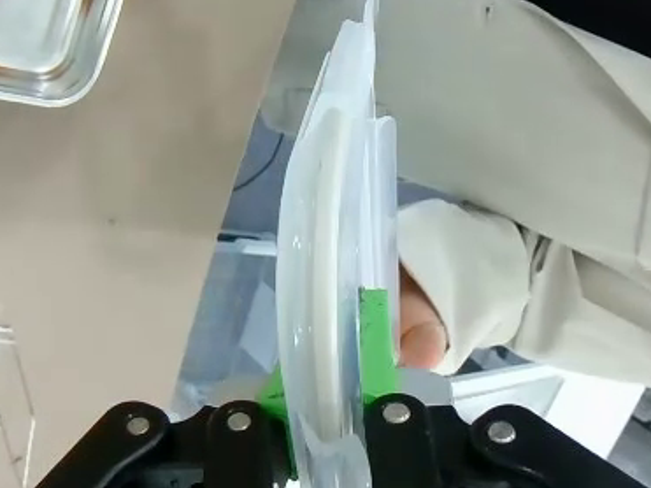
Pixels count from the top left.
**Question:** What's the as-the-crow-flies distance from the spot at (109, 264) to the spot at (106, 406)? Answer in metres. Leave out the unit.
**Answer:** 0.140

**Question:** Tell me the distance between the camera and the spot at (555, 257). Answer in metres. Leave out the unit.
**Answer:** 0.423

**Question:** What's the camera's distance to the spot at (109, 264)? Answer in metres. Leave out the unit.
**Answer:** 0.477

